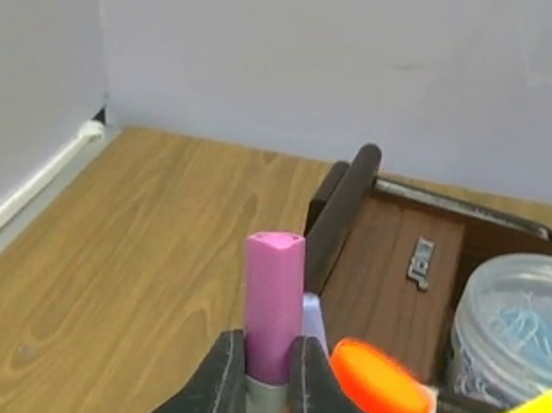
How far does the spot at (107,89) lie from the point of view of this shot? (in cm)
64.2 centimeters
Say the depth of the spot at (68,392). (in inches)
13.6 inches
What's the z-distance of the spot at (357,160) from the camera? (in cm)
27.1 centimeters
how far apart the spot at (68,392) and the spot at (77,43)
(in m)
0.324 meters
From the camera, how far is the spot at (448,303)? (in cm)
22.6 centimeters
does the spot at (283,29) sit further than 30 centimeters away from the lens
yes
